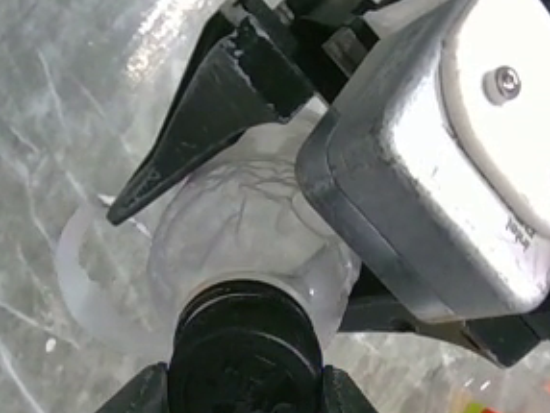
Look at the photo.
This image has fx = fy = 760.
1. I want the one farther from the camera, point column 408, row 152 or point column 224, row 244.
point column 224, row 244
2. Looking at this photo, is point column 89, row 18 or point column 275, row 387 farther from where the picture was taken?
point column 89, row 18
3. Let me check the distance from point column 454, row 331 to point column 75, row 95. Measure in cm. Round it. Number only.
28
4. Between point column 206, row 214 and point column 75, row 95, which is further from where the shot was taken?
point column 75, row 95
5. Where along the depth axis is point column 454, row 331, counting from the camera? Measure in cm. Round it. Number only.
20
